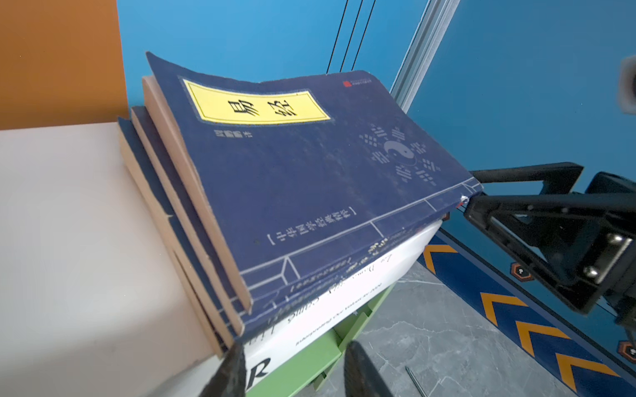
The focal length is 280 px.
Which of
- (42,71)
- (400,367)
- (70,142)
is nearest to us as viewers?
(70,142)

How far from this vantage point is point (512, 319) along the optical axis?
68.0cm

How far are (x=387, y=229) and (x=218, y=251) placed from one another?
8.4 cm

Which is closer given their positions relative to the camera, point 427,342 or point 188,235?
point 188,235

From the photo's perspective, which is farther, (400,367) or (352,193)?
(400,367)

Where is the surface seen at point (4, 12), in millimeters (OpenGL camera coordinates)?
(-236, 131, -191)

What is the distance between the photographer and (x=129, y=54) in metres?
0.265

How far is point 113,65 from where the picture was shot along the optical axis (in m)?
0.259

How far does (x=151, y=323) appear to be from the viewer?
0.347 feet

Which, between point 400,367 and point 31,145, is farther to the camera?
point 400,367

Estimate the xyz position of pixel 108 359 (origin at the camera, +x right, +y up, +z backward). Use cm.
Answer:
(-7.4, -5.3, -9.3)

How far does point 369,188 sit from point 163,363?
12.3cm

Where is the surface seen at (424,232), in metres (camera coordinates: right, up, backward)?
(0.078, -0.024, -0.216)

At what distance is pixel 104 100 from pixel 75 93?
0.080ft

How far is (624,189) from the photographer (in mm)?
189

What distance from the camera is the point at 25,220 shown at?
0.387ft

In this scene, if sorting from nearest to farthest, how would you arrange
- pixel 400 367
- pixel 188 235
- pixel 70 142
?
pixel 188 235, pixel 70 142, pixel 400 367

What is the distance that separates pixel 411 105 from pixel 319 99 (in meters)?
0.568

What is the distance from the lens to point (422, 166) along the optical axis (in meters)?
0.203

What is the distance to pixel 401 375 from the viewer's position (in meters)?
0.493

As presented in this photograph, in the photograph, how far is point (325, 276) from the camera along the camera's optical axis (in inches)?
4.55

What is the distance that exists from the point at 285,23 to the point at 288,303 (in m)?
0.376

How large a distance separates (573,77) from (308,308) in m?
0.624
